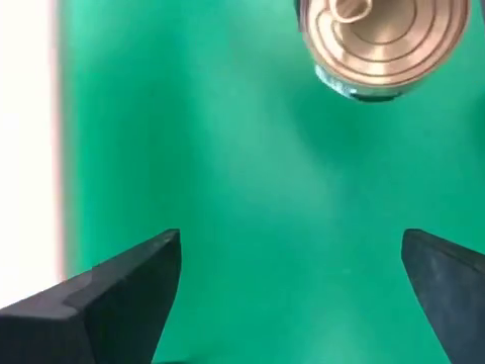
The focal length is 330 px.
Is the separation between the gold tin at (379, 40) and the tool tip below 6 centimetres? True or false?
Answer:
false
